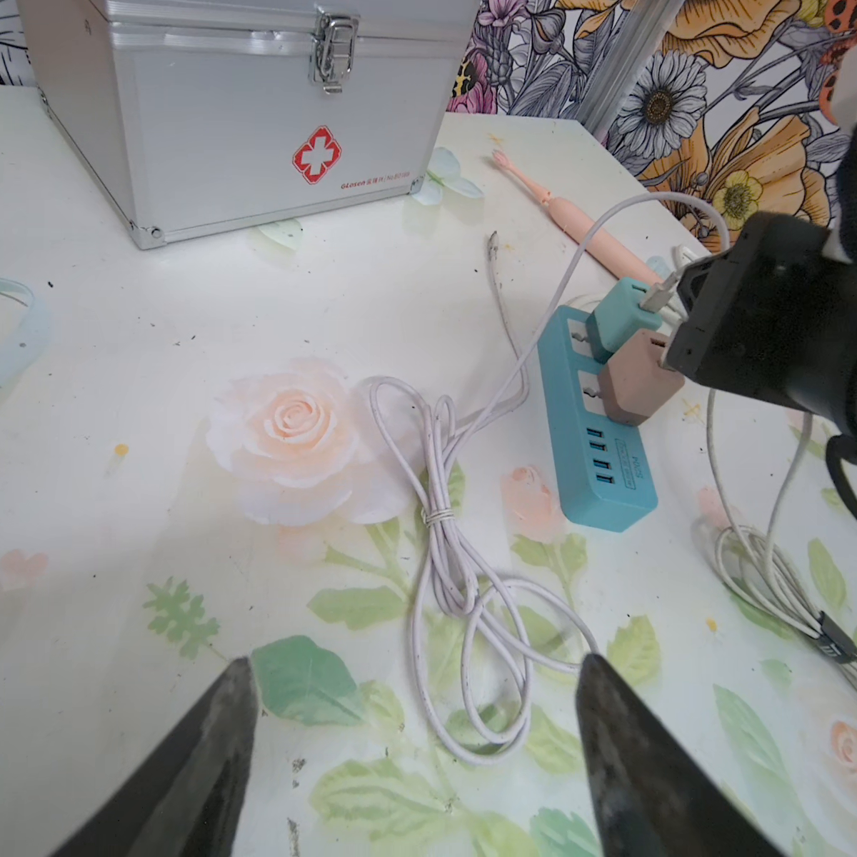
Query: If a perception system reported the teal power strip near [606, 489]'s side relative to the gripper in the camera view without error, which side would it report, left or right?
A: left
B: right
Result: B
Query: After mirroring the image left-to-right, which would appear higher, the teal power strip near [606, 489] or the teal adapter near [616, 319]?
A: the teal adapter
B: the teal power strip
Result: A
